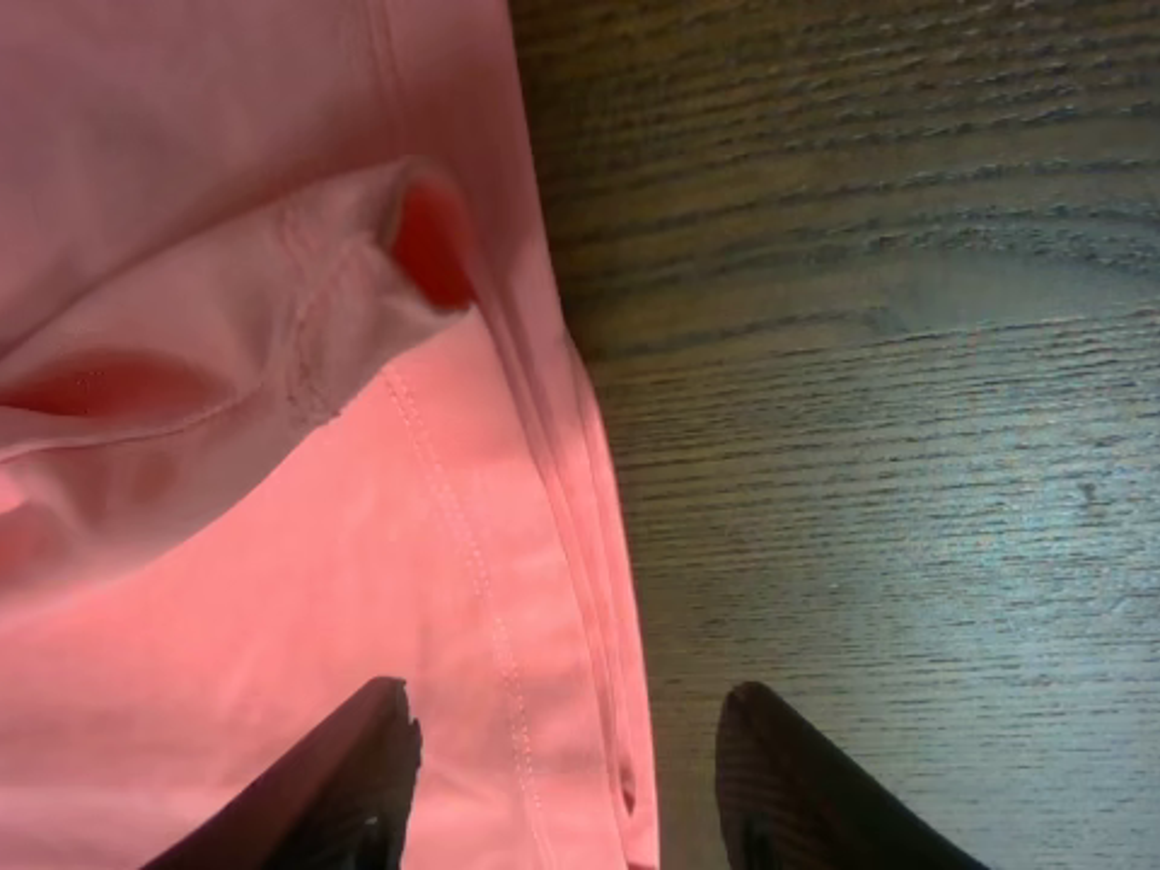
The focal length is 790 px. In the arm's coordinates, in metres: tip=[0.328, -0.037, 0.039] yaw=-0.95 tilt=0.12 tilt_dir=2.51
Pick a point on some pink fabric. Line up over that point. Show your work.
Pink fabric: at (209, 472)
Where the gripper would land: (596, 508)
Gap right in the image: about -0.070 m
Gap up in the image: about 0.003 m
Image right, in the arm's axes = (cos(yaw), sin(yaw)) = (cos(-0.95), sin(-0.95)) = (0.582, -0.813)
Image up, in the arm's axes = (-sin(yaw), cos(yaw)) = (0.813, 0.582)
Move = gap right * image right + gap up * image up = -0.070 * (0.582, -0.813) + 0.003 * (0.813, 0.582) = (-0.038, 0.059) m
Goal = tip + move = (0.328, -0.037) + (-0.038, 0.059) = (0.290, 0.022) m
Length of the move = sqrt((-0.038)^2 + 0.059^2) = 0.070 m
Already lined up (within 0.02 m)? 0.070 >= 0.02, so no
